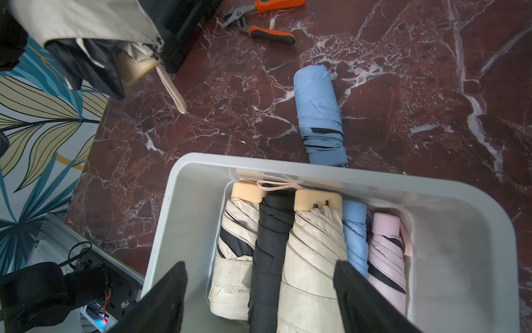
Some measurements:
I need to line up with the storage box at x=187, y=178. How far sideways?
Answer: That's 93 millimetres left.
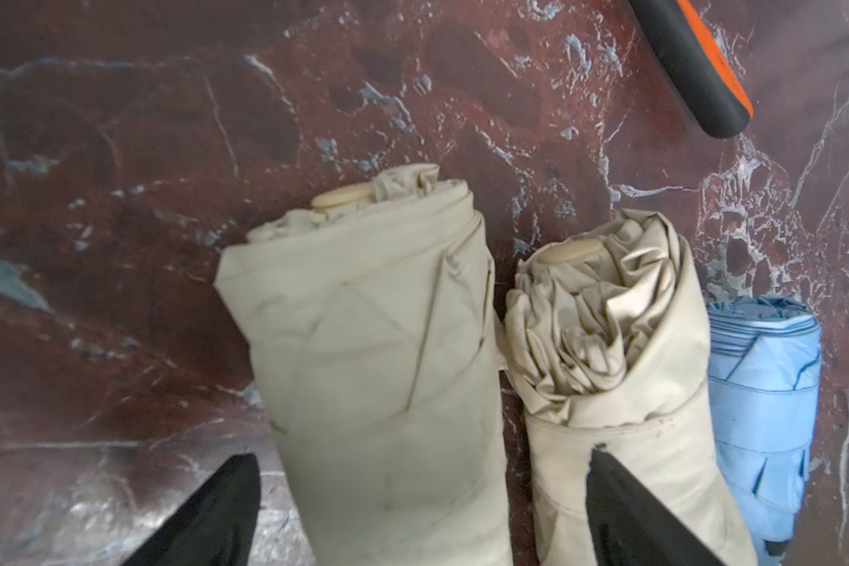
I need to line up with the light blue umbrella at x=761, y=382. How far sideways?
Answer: That's 151 millimetres right.
